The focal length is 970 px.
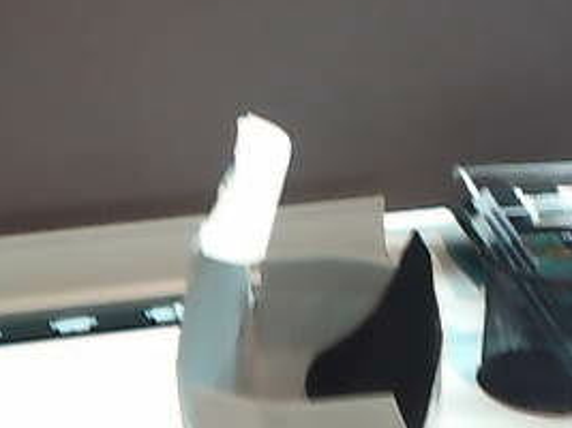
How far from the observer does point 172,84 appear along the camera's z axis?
2.685 feet

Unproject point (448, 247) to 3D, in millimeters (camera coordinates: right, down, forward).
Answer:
(144, 30, 899)

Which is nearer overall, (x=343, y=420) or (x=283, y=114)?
(x=343, y=420)

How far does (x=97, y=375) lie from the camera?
69.5cm

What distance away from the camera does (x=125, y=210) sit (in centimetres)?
85.3

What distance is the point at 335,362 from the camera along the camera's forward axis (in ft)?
1.467

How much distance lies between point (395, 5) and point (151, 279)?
311 millimetres

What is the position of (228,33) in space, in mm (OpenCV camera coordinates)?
(-48, -151, 813)

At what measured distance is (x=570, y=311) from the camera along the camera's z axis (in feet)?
2.093

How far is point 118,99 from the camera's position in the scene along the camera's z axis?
81.2 centimetres

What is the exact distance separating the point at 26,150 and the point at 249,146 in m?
0.478

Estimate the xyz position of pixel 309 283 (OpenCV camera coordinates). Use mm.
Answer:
(10, 31, 434)

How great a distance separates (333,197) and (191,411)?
57.9 cm

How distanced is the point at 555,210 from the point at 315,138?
207 millimetres

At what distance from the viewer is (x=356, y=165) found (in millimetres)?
889

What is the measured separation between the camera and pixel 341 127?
87.0cm

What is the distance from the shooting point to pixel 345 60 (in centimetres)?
84.7

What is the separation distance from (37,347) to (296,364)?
341mm

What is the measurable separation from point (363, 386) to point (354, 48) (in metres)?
0.471
